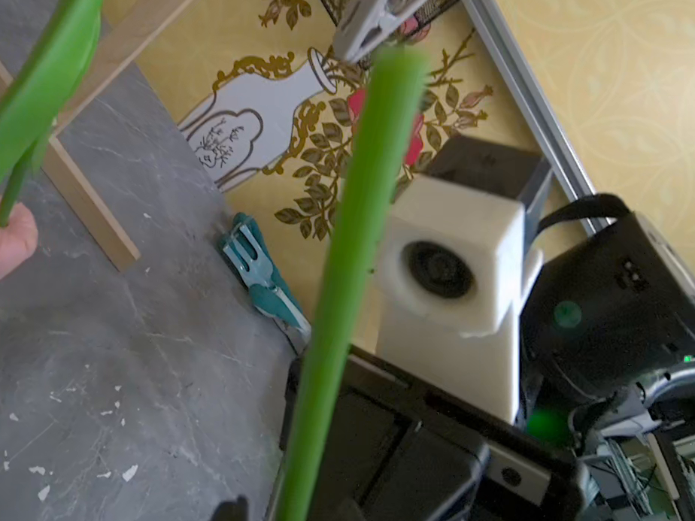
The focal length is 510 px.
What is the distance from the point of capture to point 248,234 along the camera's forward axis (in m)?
0.66

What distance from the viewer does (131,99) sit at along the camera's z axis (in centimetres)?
59.3

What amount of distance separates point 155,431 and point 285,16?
0.53 meters

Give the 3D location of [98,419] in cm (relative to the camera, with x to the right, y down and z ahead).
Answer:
(-18.6, 11.1, 35.7)

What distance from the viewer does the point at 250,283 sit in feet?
2.09

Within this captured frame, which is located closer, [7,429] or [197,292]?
[7,429]

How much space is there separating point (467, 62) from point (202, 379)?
497mm

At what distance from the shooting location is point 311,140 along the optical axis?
2.390ft

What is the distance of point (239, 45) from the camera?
689 mm

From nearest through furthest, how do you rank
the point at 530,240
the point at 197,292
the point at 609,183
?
1. the point at 530,240
2. the point at 197,292
3. the point at 609,183

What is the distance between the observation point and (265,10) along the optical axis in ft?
2.20

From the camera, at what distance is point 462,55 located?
26.51 inches

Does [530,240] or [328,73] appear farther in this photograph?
[328,73]

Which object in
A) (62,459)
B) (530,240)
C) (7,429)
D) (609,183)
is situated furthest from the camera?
(609,183)

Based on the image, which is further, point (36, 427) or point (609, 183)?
point (609, 183)

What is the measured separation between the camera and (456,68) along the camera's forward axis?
681 millimetres

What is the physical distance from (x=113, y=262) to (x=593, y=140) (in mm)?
606

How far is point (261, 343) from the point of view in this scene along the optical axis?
2.013ft

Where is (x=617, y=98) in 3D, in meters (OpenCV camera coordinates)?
(0.332, -0.192, 0.679)

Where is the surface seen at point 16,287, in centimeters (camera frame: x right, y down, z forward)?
(-24.4, 1.9, 34.1)

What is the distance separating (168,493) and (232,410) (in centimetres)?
12.4

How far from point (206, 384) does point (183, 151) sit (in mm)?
313

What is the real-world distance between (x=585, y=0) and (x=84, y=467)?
2.314 ft
